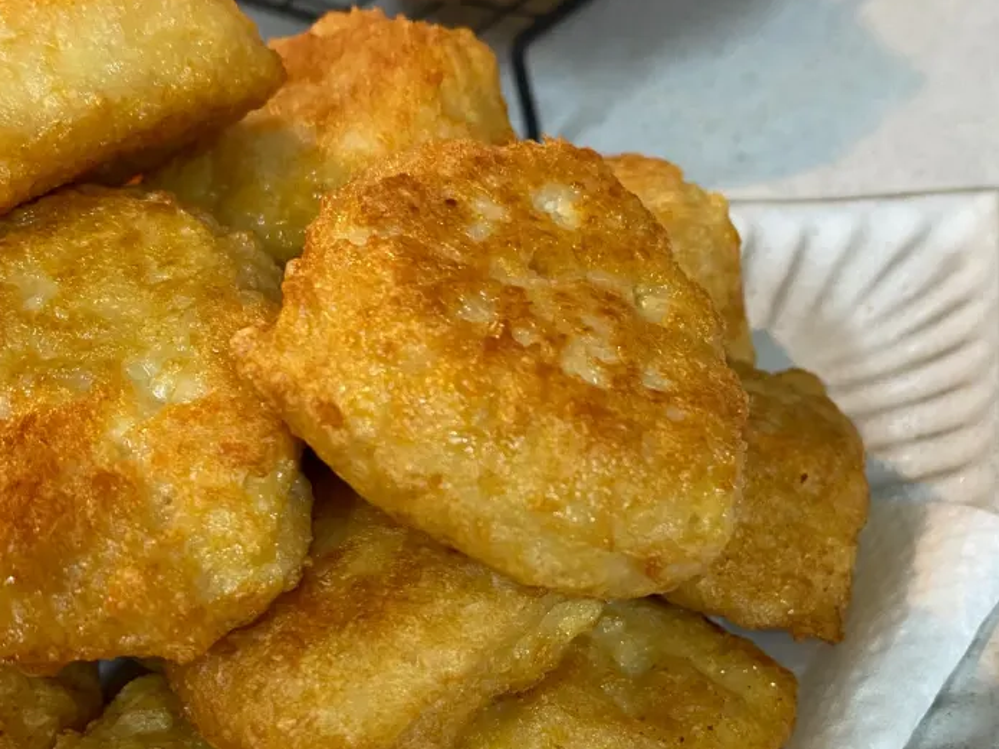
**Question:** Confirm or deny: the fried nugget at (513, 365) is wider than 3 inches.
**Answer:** No

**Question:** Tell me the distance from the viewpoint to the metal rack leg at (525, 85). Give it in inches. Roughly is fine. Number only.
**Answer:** 12

